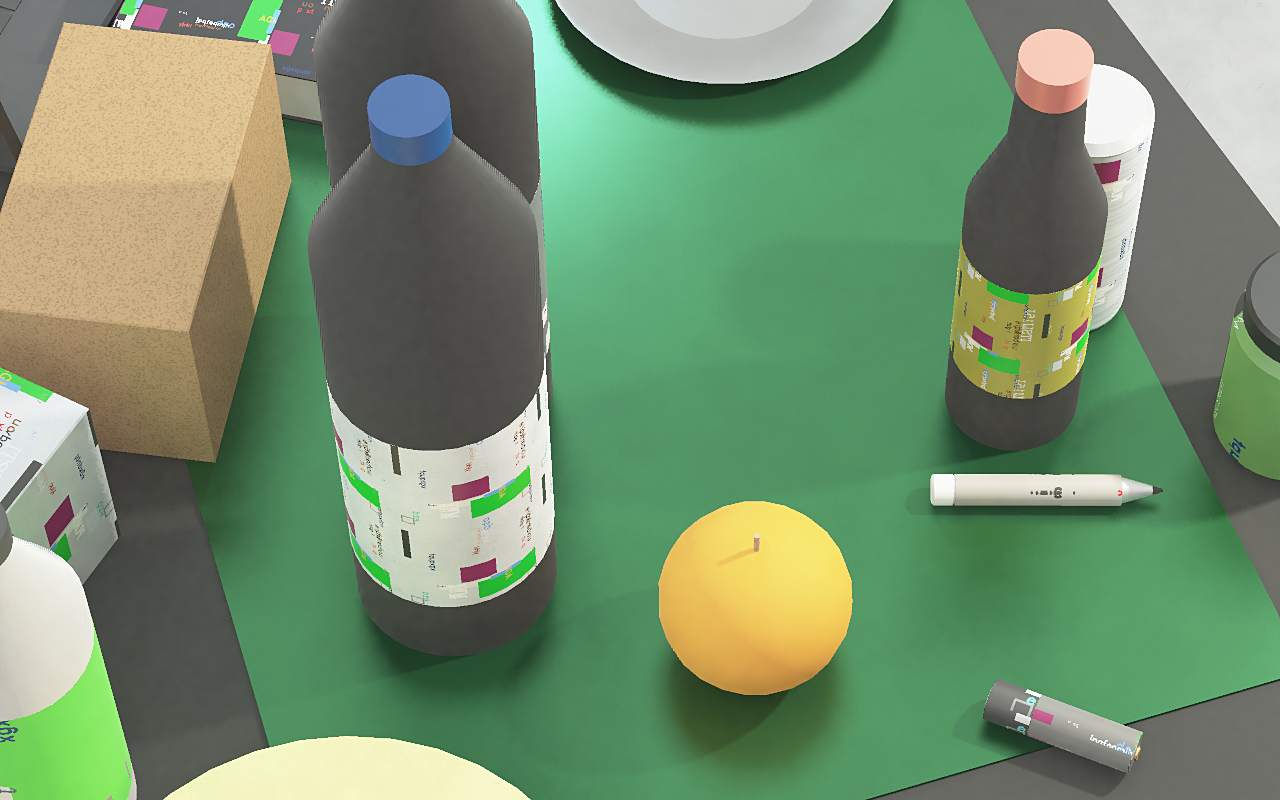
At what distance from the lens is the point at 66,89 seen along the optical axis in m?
1.499

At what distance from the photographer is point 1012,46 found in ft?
5.384

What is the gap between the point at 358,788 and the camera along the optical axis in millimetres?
1387

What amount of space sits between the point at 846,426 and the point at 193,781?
13.27 inches

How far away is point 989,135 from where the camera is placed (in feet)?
5.268

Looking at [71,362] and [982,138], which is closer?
[71,362]

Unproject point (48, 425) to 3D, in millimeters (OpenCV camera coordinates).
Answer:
(-247, 11, 1395)

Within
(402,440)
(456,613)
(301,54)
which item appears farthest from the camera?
(301,54)

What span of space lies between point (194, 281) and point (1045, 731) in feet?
1.343

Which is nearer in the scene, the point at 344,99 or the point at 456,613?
the point at 344,99

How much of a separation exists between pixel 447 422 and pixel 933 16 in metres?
0.460

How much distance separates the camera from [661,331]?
60.60 inches

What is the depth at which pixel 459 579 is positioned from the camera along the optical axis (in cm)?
139.0

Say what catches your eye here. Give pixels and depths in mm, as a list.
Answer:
- marker [1036,489]: 1470 mm
- bottle [1029,258]: 1386 mm

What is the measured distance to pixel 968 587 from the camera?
4.777ft

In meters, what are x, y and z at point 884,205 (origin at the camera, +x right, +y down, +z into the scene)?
(0.116, -0.092, 1.581)

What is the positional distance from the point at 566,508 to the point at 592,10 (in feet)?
0.937

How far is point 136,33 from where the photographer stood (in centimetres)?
151.8
